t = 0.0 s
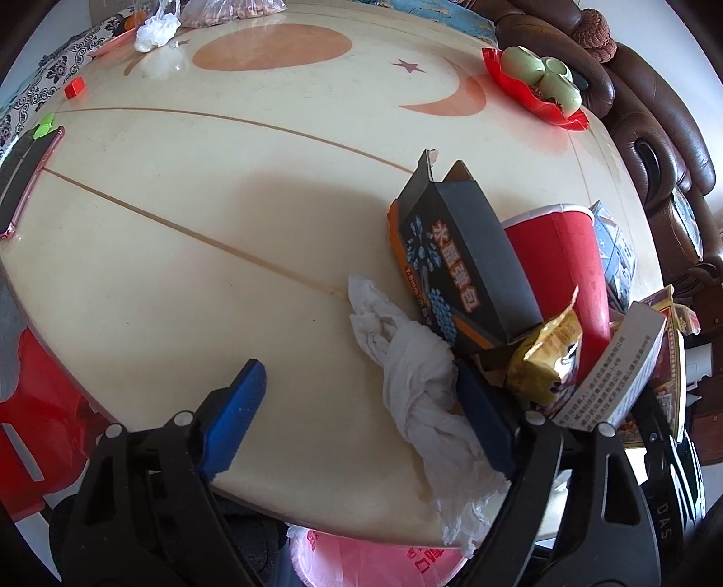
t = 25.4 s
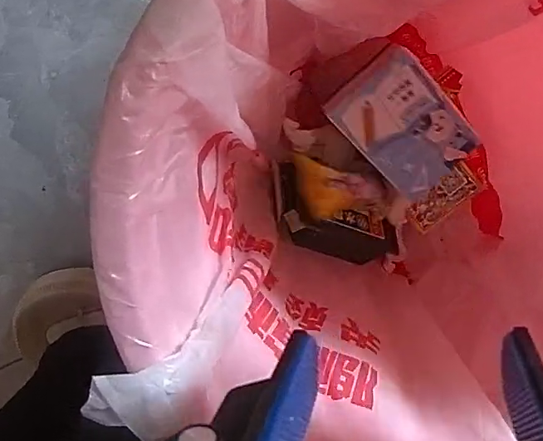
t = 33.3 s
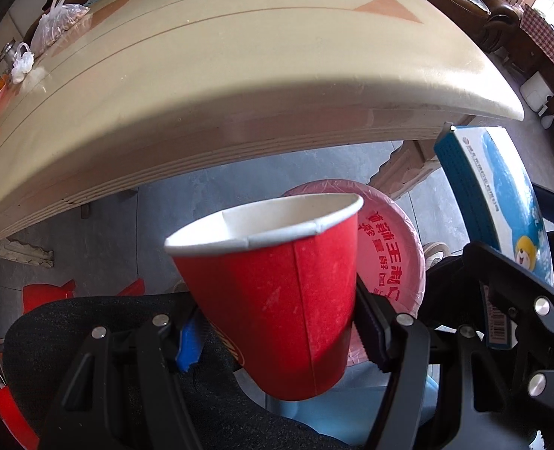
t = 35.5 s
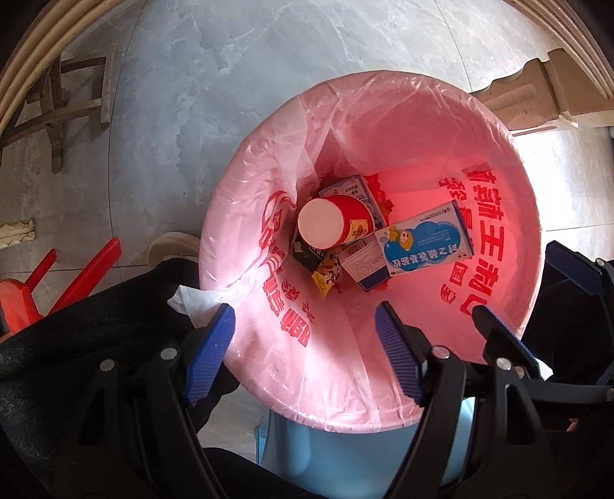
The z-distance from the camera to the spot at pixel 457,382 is 0.054 metres.
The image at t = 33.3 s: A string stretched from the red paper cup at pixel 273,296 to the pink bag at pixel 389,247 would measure 0.341 metres.
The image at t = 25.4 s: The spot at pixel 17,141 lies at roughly 0.401 metres from the camera.
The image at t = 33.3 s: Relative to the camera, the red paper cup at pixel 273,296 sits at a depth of 0.064 metres.
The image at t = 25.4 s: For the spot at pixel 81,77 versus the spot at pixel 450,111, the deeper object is the spot at pixel 81,77.
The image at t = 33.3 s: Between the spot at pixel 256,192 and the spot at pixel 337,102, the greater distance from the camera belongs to the spot at pixel 256,192.
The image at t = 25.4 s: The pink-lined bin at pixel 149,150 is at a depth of 0.134 metres.
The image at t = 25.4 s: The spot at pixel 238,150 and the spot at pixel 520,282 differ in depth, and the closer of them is the spot at pixel 238,150.
